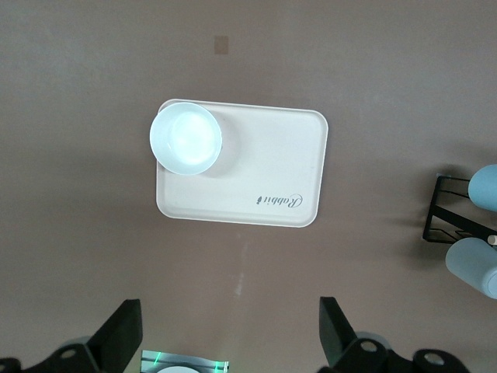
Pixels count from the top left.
Input: If the end effector travels 40in straight along where it's pointed, does it stop short of the tray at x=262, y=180? Write 1 for yes and 0 for no.
Output: 0
Input: sideways offset the tray vs gripper
Tell me briefly.
Output: 1.3in to the right, more or less.
